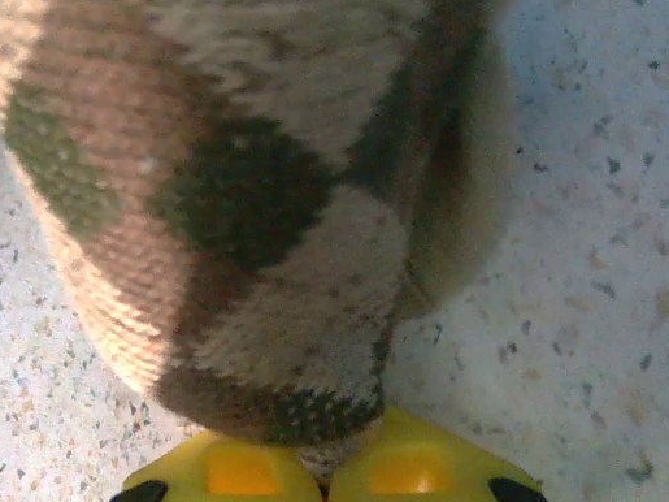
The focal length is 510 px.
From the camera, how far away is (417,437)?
7.5 centimetres

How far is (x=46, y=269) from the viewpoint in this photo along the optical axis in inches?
5.54

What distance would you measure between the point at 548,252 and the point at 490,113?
0.090ft

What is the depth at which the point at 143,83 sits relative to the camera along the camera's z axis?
40 mm

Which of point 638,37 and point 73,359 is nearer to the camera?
point 638,37

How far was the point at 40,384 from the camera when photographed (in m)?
0.13

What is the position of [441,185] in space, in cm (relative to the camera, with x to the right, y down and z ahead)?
(1.9, -1.2, 9.3)

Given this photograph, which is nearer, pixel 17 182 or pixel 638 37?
pixel 638 37

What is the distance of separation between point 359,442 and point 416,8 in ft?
0.19

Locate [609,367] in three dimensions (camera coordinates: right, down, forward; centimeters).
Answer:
(4.2, 1.8, 7.9)

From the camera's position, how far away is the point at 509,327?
87 millimetres

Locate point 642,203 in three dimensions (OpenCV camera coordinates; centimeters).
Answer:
(4.9, -0.8, 8.2)

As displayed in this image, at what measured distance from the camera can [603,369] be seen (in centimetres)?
8.0

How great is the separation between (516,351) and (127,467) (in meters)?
0.09

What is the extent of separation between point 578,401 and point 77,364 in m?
0.11

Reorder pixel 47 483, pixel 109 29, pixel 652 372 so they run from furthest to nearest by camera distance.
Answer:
1. pixel 47 483
2. pixel 652 372
3. pixel 109 29

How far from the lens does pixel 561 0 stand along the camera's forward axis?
0.09 metres

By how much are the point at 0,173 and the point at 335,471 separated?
0.15 meters

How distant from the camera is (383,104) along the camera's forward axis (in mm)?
45

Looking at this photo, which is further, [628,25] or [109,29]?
[628,25]

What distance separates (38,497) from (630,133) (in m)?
0.15

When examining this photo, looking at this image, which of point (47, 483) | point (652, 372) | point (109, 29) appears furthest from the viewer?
point (47, 483)

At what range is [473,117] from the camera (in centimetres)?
9.2
